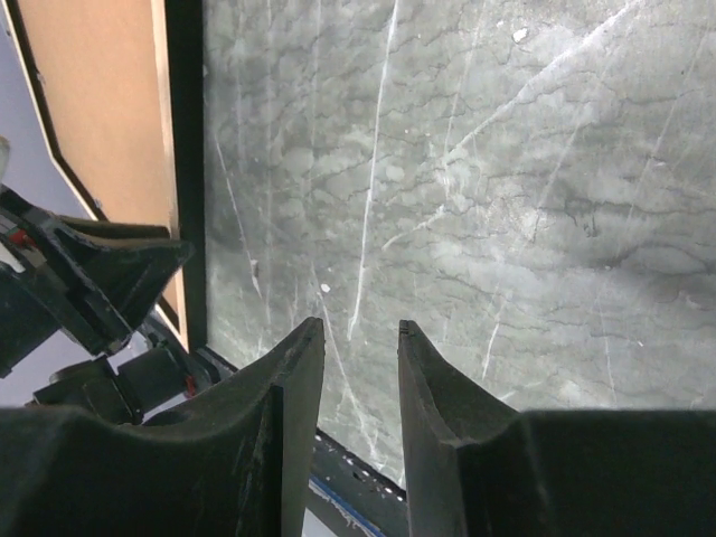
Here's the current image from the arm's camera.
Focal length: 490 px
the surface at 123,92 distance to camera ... 0.37 m
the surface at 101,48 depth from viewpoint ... 0.37 m
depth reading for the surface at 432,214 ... 0.19 m
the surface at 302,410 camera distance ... 0.11 m
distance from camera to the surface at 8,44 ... 0.64 m
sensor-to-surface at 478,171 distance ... 0.17 m
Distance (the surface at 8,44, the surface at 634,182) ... 0.78 m
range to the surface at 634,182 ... 0.13 m
